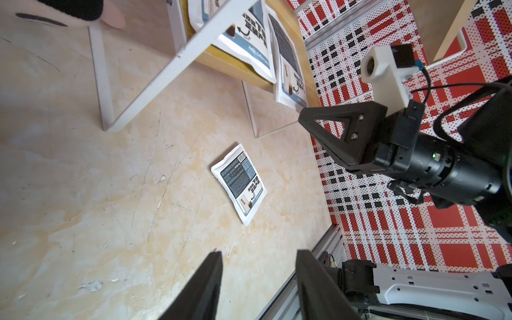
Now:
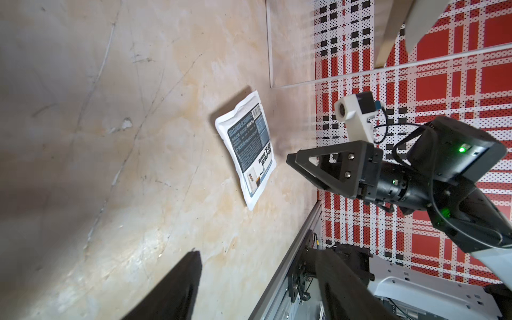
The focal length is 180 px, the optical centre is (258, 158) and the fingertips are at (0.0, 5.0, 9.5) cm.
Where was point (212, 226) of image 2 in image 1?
[216, 235]
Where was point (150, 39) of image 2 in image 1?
[172, 136]
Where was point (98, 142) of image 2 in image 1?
[151, 188]
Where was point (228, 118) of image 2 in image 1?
[220, 165]
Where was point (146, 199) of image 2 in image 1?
[174, 215]
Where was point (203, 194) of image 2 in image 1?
[207, 213]
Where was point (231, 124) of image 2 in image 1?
[222, 168]
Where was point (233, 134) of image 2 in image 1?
[225, 174]
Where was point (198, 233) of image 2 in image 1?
[206, 238]
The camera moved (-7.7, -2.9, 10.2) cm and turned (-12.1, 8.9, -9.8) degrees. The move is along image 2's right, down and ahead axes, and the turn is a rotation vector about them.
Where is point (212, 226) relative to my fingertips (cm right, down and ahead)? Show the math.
Match in image 1: (216, 235)
Lens distortion: small, but non-square pixels can throw off triangulation
Estimated depth ~ 18.4 cm
Right of the camera ~ -4.7 cm
Down from the camera ~ 6.6 cm
From the fingertips = (right, down, depth) - fingertips = (-4.7, 6.6, 18.4) - (0.0, 5.0, 9.5) = (-4.7, 1.6, 8.9) cm
Between the fingers? no
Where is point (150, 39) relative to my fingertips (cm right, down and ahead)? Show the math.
Match in image 1: (172, 136)
Lens distortion: small, but non-square pixels can throw off triangulation
Estimated depth ~ 12.8 cm
Right of the camera ~ -7.8 cm
Down from the camera ~ -7.9 cm
From the fingertips = (right, down, depth) - fingertips = (-7.8, -7.9, 12.8) - (0.0, 5.0, 9.5) = (-7.8, -12.9, 3.3) cm
Between the fingers? no
